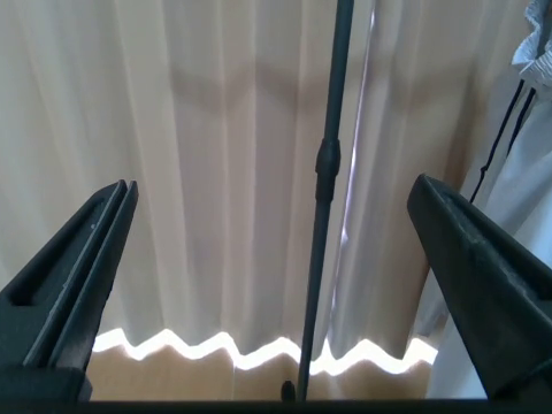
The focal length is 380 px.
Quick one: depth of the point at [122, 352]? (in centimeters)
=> 116.5 centimeters
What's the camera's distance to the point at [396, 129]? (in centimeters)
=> 80.3 centimeters
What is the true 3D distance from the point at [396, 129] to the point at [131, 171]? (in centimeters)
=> 59.2 centimeters
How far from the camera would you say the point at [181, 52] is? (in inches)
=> 28.0 inches
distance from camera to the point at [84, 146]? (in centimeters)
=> 80.8 centimeters
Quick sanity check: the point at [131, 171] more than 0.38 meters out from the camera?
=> yes
